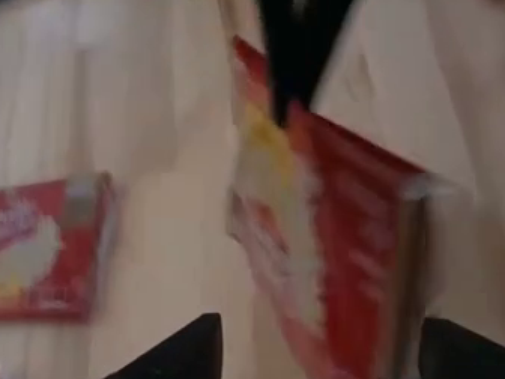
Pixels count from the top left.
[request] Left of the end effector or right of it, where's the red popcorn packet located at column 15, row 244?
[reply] left
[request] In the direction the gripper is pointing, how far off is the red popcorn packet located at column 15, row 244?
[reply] approximately 0.220 m
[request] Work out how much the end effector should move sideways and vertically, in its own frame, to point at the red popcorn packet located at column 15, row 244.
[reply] left: 0.197 m; down: 0.051 m
